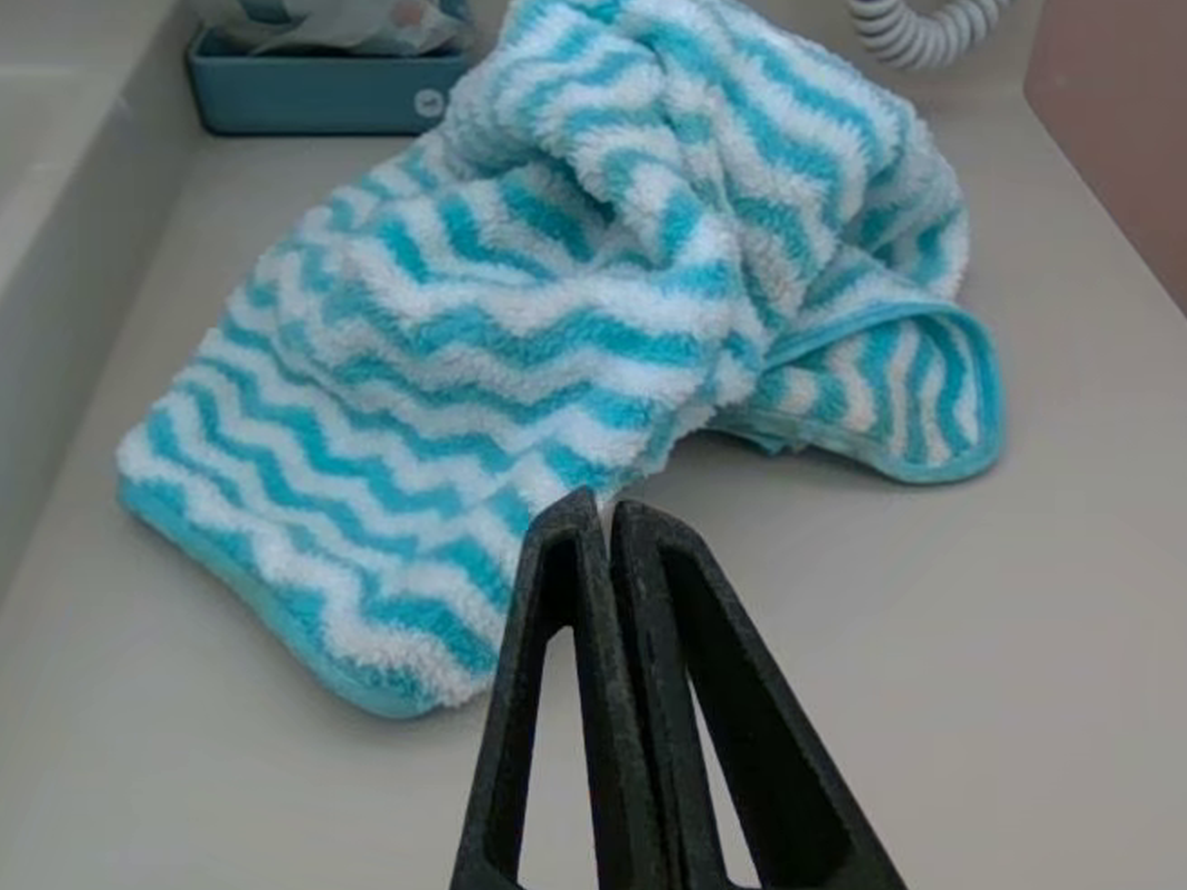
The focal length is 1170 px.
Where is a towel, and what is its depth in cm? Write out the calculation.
Position in the image: (547, 322)
Edges: (318, 677), (887, 92)
Size in pixels = sqrt((887 - 318)^2 + (677 - 92)^2) = 816 px
Real size ≈ 20.7 cm
Depth = focal length * real size / size in pixels = 1170 * 20.7 / 816 = 29.7 cm
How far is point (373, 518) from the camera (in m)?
0.298
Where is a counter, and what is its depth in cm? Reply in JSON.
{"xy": [1090, 737], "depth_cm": 27.8}
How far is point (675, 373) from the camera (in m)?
0.253
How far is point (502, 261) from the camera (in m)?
0.289
